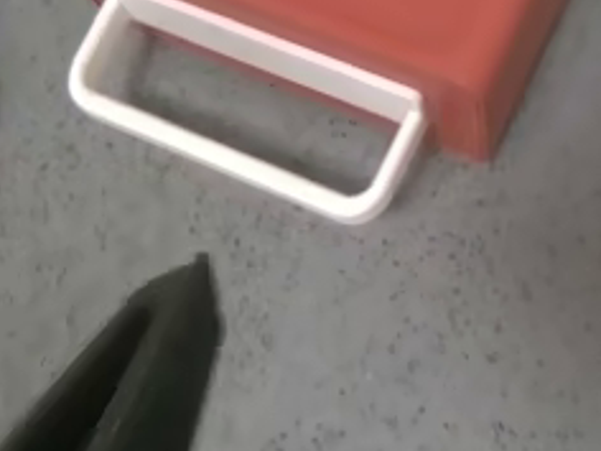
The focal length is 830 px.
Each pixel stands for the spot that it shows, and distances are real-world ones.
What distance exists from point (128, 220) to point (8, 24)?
12.4cm

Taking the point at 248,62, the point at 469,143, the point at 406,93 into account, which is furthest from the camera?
the point at 248,62

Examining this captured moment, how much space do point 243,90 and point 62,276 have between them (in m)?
0.120

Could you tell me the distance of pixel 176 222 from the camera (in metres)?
0.393

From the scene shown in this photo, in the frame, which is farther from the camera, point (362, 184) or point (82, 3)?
point (82, 3)

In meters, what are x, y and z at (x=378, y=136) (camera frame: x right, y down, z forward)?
(0.036, -0.040, 0.381)

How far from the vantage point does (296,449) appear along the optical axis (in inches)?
13.73

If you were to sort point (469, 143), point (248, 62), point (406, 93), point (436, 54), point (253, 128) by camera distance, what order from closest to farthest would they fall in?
1. point (436, 54)
2. point (406, 93)
3. point (469, 143)
4. point (248, 62)
5. point (253, 128)

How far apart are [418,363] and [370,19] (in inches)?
5.50

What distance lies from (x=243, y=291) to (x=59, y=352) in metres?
0.088

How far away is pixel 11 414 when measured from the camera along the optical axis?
0.385 metres

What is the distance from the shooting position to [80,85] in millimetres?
373

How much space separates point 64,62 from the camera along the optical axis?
43.3 cm

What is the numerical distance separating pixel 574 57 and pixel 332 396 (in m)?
0.186

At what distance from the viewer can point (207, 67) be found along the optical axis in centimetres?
41.3

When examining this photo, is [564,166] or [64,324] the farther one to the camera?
[64,324]

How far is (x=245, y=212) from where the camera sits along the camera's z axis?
1.267ft

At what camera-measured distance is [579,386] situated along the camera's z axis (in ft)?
1.072

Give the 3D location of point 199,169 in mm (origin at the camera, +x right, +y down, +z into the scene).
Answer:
(-44, -25, 398)

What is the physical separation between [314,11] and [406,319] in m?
0.130

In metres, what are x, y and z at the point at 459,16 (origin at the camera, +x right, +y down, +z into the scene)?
(0.058, -0.074, 0.301)

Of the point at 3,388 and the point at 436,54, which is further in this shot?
the point at 3,388

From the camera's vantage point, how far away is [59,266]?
401 millimetres
